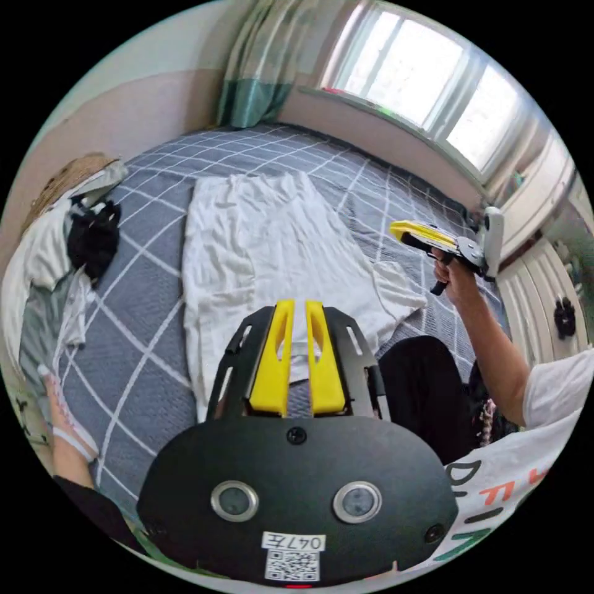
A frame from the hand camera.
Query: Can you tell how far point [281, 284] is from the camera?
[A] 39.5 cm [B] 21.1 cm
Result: [A]
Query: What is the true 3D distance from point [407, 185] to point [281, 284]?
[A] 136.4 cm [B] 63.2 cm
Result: [A]
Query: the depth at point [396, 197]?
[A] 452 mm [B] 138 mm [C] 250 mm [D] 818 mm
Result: [D]
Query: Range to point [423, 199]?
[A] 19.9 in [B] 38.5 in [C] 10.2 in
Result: [B]
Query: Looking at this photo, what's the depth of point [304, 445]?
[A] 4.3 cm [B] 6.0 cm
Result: [A]
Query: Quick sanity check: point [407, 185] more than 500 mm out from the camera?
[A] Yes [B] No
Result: [A]
